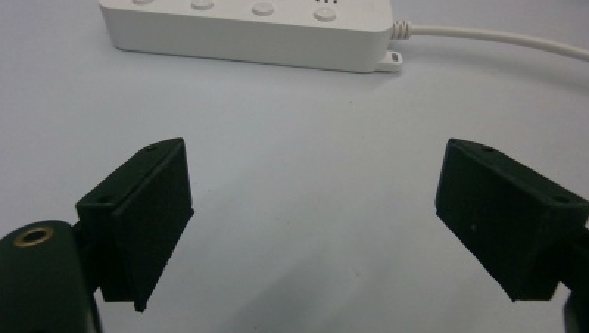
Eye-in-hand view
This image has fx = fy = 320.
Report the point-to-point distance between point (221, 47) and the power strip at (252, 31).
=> 1.0 inches
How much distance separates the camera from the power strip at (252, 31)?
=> 8.3 inches
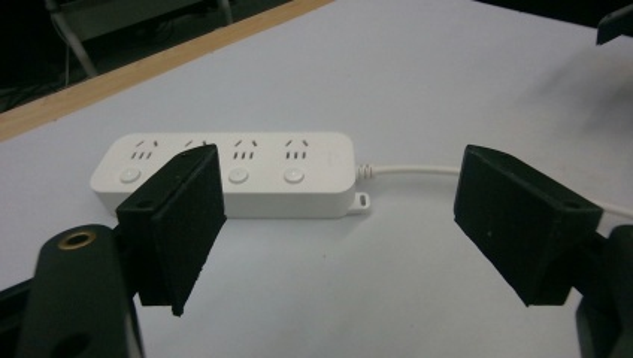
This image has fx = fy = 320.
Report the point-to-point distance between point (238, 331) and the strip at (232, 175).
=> 4.2 inches
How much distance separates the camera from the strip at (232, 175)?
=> 9.5 inches
